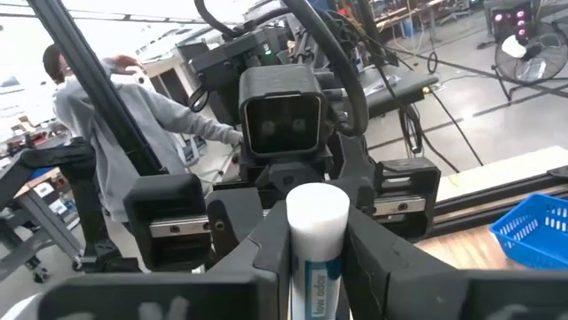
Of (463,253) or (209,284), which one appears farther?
(463,253)

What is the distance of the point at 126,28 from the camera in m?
3.682

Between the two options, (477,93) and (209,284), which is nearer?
(209,284)

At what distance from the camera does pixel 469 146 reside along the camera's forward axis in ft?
7.405

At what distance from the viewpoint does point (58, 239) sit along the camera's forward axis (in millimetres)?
3074

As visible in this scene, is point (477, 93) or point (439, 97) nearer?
point (477, 93)

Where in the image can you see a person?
(106,133)

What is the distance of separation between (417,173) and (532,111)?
9.884 feet

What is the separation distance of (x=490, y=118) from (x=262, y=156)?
3034 mm

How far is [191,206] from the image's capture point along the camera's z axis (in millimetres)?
174

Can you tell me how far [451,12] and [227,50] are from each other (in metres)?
5.331

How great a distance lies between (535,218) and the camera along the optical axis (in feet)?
1.497

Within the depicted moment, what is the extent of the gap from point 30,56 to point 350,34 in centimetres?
430.4

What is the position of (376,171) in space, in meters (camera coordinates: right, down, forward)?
(0.056, 0.006, 0.176)

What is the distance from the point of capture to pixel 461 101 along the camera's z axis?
307.0 cm

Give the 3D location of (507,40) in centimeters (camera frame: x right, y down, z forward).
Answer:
(221.1, -120.4, 283.1)

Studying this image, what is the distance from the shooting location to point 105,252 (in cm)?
63.1

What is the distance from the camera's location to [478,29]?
13.793 ft
